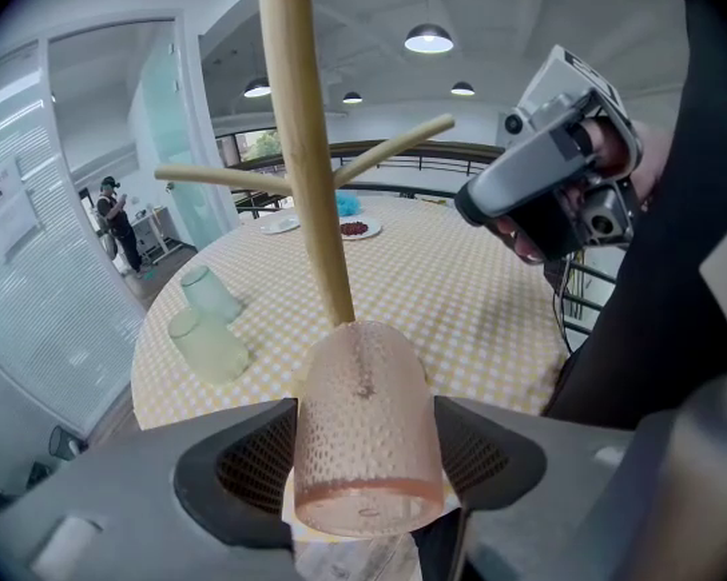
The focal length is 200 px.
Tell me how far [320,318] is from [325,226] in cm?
24.0

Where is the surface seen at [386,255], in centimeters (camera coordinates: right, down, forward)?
(5.3, -8.0, 45.6)

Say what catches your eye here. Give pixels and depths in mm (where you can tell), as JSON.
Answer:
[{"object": "pink cup", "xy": [361, 417]}, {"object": "mug tree", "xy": [306, 163], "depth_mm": 81}]

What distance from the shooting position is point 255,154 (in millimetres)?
4773

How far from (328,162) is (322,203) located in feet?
0.065

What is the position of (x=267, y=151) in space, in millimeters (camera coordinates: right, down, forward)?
(-2831, -4128, 5060)

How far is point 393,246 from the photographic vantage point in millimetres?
488

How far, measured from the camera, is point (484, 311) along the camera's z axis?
0.306 meters

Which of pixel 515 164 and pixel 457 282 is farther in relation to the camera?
pixel 457 282

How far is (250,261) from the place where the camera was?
49.7 centimetres

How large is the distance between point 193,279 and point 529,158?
0.408m

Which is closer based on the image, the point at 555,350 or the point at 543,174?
the point at 543,174

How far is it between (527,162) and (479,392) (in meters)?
0.237

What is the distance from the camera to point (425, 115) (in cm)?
469.9

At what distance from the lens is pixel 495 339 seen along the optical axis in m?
0.262

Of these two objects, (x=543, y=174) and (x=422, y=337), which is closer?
(x=543, y=174)

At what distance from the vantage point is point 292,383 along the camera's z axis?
0.776 feet

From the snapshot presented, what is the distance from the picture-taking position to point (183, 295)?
0.414 m
